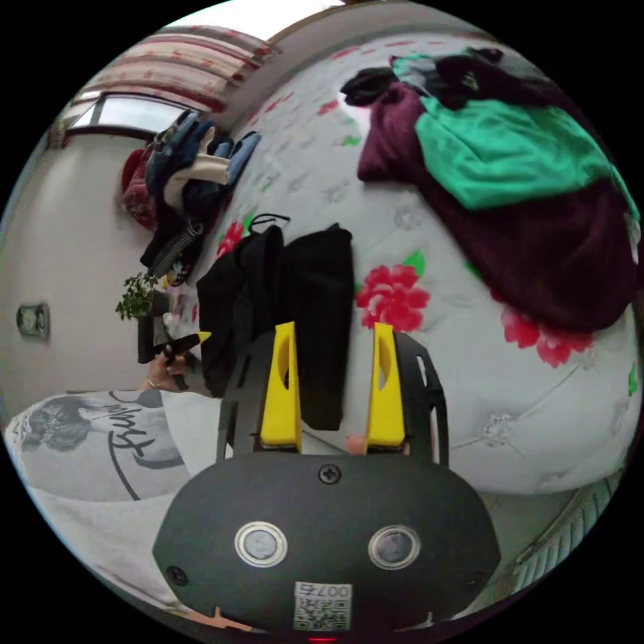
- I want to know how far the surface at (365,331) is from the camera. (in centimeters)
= 23.3
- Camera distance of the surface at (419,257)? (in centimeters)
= 19.4
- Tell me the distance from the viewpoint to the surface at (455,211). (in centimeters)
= 15.0
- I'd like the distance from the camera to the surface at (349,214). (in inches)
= 10.0
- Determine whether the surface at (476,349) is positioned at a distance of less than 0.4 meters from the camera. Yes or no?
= Yes
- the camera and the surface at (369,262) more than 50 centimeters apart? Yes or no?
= No
